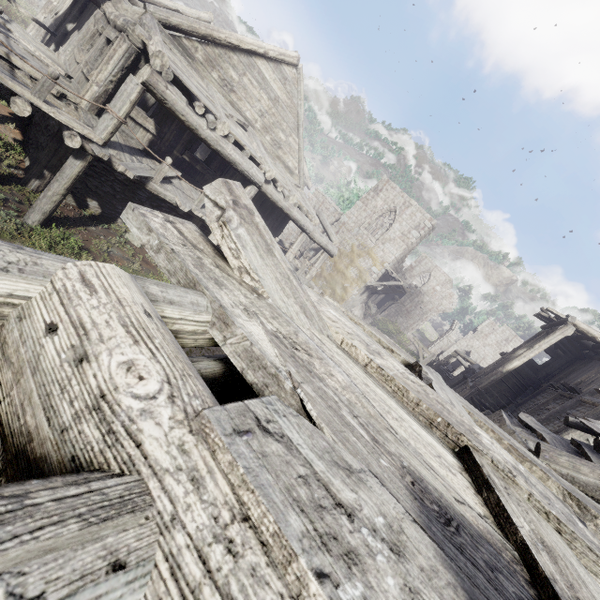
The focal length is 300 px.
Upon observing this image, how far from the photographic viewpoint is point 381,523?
0.75m

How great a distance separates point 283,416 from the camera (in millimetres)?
880

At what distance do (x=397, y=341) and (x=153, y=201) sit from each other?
33861 millimetres

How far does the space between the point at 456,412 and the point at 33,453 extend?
7.27 feet

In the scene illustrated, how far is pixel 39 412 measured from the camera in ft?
2.16

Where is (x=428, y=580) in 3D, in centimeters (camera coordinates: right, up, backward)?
(29, -64, -68)

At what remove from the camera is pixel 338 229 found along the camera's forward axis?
26.8 metres

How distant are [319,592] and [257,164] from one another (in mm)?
11774

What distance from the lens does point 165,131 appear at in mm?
10195

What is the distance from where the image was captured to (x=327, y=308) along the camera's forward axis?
2.63m

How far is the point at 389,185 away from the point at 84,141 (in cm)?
2293

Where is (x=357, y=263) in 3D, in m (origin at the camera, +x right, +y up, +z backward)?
(4.94, 3.09, -25.70)

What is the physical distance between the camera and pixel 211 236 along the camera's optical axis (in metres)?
11.3

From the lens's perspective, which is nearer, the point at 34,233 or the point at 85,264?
the point at 85,264

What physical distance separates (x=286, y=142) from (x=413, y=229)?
48.5 ft

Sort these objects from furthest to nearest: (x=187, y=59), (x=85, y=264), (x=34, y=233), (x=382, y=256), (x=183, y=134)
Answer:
1. (x=382, y=256)
2. (x=183, y=134)
3. (x=187, y=59)
4. (x=34, y=233)
5. (x=85, y=264)

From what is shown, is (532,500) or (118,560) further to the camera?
(532,500)

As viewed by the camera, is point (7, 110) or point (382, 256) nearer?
point (7, 110)

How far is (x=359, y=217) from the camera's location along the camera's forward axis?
26125mm

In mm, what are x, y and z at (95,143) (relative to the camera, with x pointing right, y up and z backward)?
(-5052, 3849, -7398)

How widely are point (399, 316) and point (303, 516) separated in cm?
4877

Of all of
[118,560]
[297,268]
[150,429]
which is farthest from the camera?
[297,268]

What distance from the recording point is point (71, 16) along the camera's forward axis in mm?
12016
